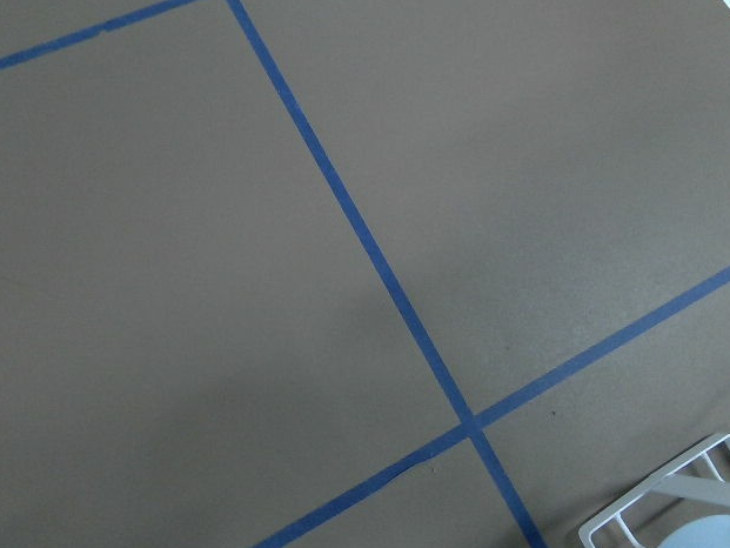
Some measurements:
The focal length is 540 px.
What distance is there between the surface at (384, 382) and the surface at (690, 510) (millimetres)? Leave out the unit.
227
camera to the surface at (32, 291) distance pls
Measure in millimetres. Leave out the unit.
369
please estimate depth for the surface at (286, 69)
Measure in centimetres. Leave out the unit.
43
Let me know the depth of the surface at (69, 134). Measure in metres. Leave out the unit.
0.40
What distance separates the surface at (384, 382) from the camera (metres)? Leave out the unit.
0.38
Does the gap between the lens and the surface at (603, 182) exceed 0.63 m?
nope
